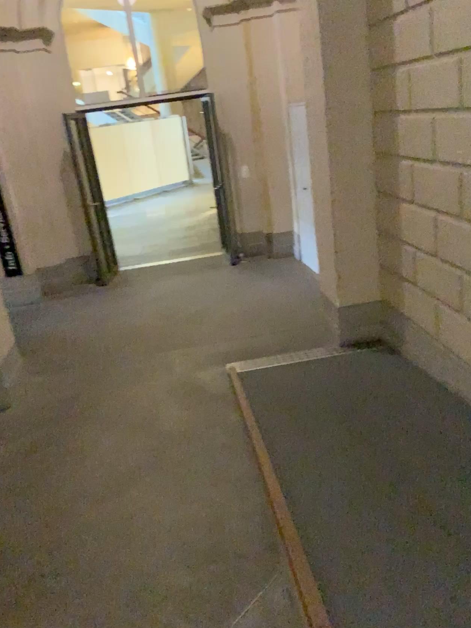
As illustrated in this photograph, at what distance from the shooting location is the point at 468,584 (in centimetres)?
207

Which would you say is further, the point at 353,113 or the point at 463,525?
the point at 353,113

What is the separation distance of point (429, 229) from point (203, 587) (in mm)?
2323

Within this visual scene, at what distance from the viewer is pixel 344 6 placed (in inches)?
163

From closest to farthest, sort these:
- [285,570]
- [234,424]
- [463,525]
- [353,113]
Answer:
[463,525], [285,570], [234,424], [353,113]

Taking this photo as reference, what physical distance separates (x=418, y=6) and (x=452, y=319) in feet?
5.61

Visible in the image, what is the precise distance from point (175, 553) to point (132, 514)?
1.39 ft

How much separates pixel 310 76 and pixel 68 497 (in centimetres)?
334

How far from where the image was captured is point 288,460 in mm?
3128

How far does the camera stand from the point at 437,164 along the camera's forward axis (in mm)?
3333

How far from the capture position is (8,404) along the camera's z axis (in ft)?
15.3

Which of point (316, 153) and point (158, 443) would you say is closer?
point (158, 443)

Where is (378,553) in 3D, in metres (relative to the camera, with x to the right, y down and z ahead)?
(0.55, 0.91, 2.30)

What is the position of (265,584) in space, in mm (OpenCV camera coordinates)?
(128, 1149, 2555)

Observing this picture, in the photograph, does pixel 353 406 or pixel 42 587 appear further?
pixel 353 406

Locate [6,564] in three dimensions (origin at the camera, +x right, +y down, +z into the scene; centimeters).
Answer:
(-110, 121, 291)

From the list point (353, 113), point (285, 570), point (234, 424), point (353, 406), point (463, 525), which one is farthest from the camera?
point (353, 113)

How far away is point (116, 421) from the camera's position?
13.7 feet

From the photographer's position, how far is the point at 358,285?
484cm

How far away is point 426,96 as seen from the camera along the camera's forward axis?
3.34 m

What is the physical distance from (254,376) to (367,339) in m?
1.08

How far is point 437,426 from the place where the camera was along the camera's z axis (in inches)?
129

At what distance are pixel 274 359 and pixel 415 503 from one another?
2.27 m
